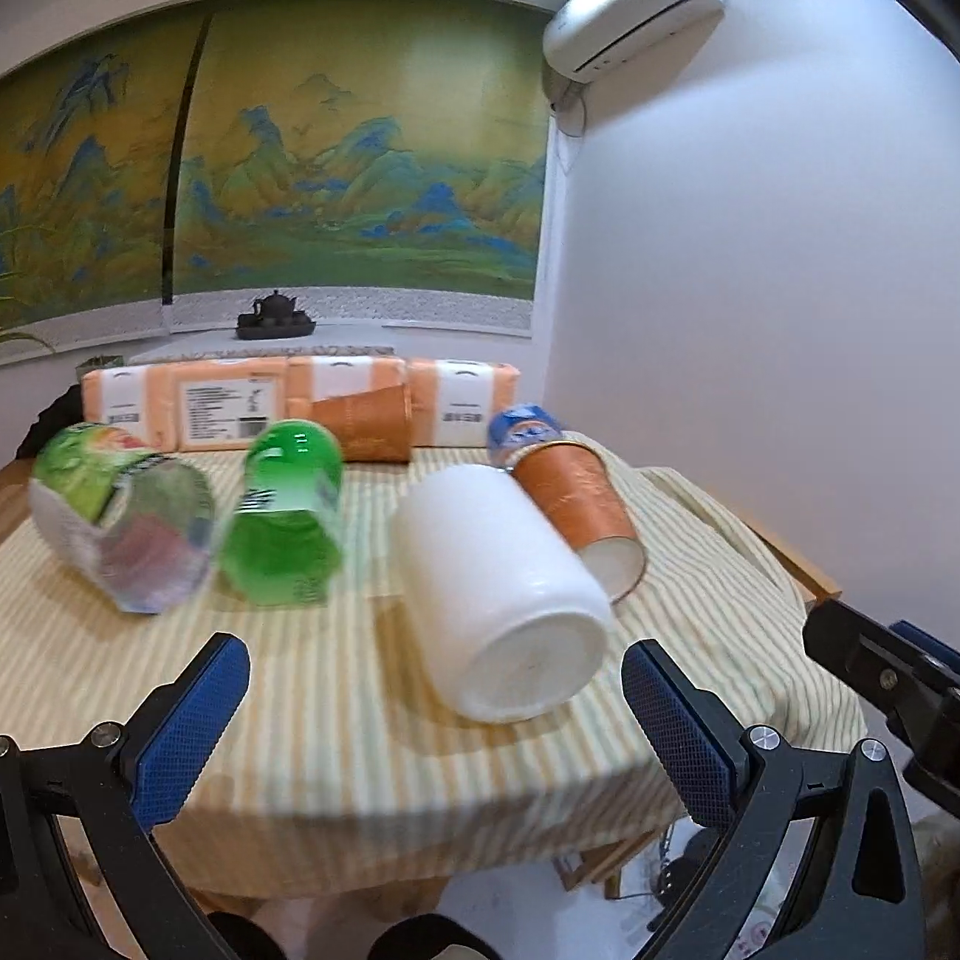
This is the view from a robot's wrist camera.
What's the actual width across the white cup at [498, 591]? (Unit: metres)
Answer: 0.070
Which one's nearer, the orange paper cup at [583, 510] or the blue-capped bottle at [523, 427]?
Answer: orange paper cup
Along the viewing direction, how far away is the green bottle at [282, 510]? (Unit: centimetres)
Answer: 19.9
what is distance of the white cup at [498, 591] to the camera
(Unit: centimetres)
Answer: 14.7
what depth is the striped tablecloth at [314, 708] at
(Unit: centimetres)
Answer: 16.7
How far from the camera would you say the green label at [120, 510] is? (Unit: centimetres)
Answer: 16.5
